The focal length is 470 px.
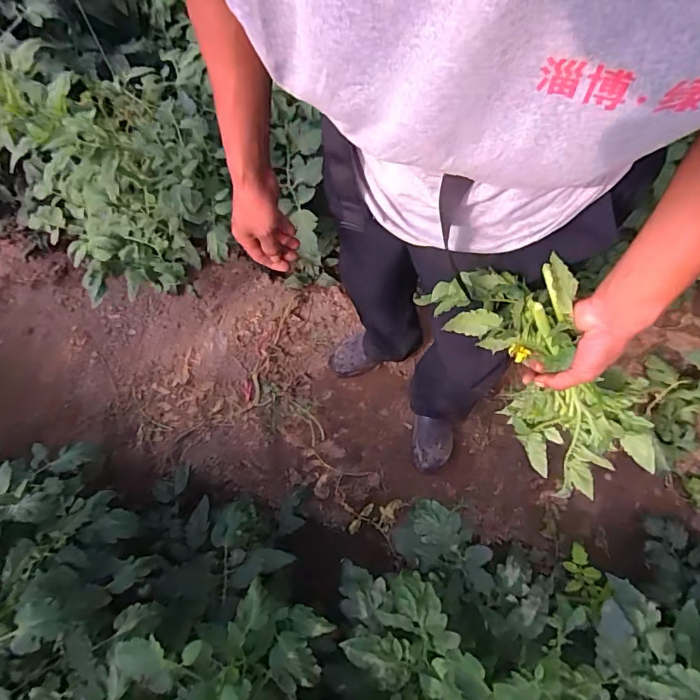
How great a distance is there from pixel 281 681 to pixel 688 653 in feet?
2.39

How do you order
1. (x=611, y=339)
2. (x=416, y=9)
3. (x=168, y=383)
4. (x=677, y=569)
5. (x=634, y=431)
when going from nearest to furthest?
(x=416, y=9)
(x=611, y=339)
(x=634, y=431)
(x=677, y=569)
(x=168, y=383)

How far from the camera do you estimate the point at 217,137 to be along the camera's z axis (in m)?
1.05

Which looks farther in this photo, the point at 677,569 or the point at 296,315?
the point at 296,315

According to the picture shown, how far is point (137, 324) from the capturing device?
57.69 inches

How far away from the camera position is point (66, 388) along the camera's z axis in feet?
4.58

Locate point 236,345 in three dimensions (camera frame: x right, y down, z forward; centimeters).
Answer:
(-34.0, -1.2, 141.8)

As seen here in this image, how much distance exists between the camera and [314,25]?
27.5cm

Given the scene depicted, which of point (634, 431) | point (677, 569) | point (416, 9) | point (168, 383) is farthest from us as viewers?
point (168, 383)

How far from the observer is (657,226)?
0.42 m

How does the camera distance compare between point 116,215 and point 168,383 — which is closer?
point 116,215

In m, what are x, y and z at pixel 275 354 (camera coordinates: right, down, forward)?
(-0.219, 0.012, 1.390)

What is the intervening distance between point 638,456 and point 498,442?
0.73 metres

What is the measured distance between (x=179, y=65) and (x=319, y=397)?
897 mm

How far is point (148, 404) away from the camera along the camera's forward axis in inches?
54.66

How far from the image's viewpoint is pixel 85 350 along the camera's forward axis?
1445mm

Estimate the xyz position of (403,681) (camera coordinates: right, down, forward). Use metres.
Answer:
(0.082, 0.506, 0.721)

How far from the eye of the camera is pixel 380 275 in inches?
33.81

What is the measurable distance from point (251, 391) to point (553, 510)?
889 mm

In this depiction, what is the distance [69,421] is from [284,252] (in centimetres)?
104.8

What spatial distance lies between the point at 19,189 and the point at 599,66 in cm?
166.3

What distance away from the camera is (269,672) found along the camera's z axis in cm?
73.6
